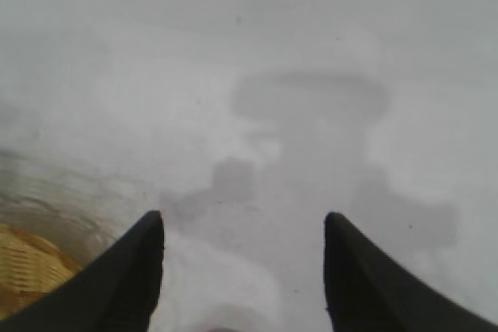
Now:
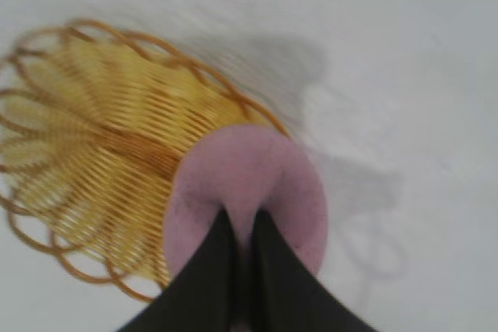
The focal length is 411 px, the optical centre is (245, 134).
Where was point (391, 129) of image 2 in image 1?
[191, 203]
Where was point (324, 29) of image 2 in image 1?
[102, 139]
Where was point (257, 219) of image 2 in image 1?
on the gripper
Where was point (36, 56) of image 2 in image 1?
out of view
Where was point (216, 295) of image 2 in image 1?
on the gripper
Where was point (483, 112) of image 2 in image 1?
[263, 159]
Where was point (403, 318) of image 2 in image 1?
out of view
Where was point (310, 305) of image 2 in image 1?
on the gripper
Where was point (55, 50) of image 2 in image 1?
out of view
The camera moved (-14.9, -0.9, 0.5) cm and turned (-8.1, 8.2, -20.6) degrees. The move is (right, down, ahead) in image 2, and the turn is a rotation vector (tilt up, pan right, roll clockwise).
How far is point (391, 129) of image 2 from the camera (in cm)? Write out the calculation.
Same point in image 1: (191, 203)
Lens distortion: small
Without the rotation = (191, 203) rotated by (8.1, -8.2, 20.6) degrees = (120, 112)
Disparity in x = 120 - 391 = -271 px
Pixels from centre = 120 - 245 = -125 px
Depth = (focal length * move right - pixels from centre * move ahead) / disparity = (411 * (-14.9) - (-125) * 0.5) / (-271) = (-6123.9 - (-62.5)) / (-271) = -6061.4 / (-271) = 22.4 cm
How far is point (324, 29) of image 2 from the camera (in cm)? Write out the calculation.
Same point in image 1: (102, 139)
Lens distortion: small
Without the rotation = (102, 139) rotated by (8.1, -8.2, 20.6) degrees = (49, 14)
Disparity in x = 49 - 324 = -275 px
Pixels from centre = 49 - 245 = -196 px
Depth = (focal length * move right - pixels from centre * move ahead) / disparity = (411 * (-14.9) - (-196) * 0.5) / (-275) = (-6123.9 - (-98)) / (-275) = -6025.9 / (-275) = 21.9 cm
